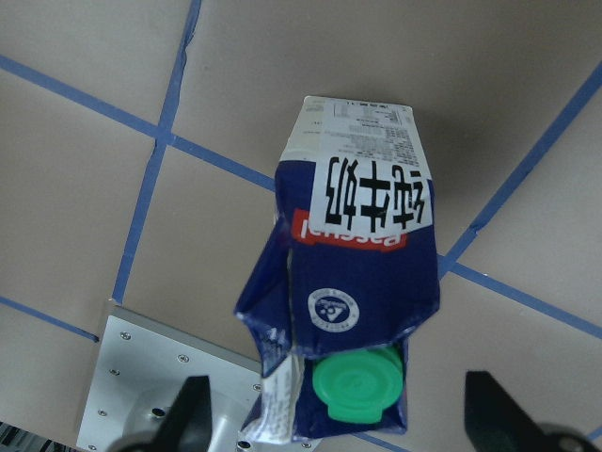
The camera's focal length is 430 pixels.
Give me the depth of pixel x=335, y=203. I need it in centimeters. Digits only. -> 17.7
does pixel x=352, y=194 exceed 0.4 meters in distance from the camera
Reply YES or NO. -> NO
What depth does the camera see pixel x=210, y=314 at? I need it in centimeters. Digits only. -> 40.7
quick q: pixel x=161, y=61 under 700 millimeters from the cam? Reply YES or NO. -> YES
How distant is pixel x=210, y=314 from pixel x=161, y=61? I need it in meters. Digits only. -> 0.226
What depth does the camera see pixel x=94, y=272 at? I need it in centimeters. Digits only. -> 39.9
